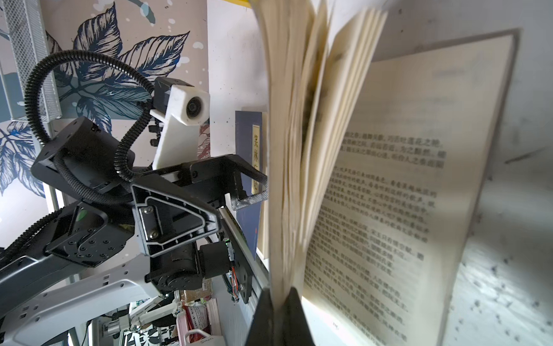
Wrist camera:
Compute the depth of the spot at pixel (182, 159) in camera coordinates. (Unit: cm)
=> 23.9 centimeters.
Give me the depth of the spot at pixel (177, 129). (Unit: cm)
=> 21.7 centimeters.
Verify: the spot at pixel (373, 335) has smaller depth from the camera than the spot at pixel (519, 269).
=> No.
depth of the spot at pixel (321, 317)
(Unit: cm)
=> 20.1 centimeters.
